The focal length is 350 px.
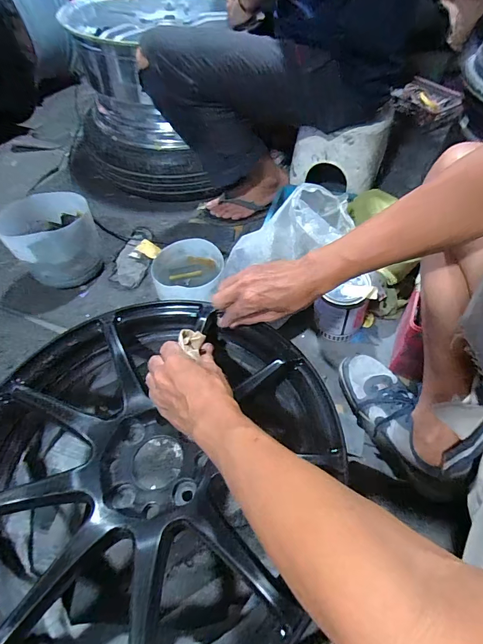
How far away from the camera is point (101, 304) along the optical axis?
2.548ft

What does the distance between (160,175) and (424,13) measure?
1.100m

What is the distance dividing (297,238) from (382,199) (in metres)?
0.279

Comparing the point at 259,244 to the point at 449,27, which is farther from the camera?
the point at 449,27

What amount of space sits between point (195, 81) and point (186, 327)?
442mm

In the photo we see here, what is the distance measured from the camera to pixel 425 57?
1.315 m

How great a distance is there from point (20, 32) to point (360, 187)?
126.0 cm

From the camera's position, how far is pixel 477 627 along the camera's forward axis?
134 millimetres

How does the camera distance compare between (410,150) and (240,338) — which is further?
(410,150)

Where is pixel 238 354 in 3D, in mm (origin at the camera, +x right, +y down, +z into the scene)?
(-3, 47, 533)

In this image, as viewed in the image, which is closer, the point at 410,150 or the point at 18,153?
the point at 18,153

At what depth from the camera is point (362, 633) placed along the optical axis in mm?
154

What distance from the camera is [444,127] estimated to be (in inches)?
48.29

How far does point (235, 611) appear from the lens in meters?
0.469

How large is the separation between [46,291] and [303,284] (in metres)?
0.604

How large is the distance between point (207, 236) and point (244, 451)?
73.5cm

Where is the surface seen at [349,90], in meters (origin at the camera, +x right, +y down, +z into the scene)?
(0.230, -0.495, 0.720)

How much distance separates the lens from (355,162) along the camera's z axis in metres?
0.870

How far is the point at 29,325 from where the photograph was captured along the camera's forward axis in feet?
2.430

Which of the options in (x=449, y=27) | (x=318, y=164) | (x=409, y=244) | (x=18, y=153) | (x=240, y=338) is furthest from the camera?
(x=449, y=27)

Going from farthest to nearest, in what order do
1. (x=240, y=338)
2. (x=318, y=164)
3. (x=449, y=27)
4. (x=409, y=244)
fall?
(x=449, y=27) → (x=318, y=164) → (x=240, y=338) → (x=409, y=244)

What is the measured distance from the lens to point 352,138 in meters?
0.831

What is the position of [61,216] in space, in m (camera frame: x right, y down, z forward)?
(-0.388, -0.231, 0.790)
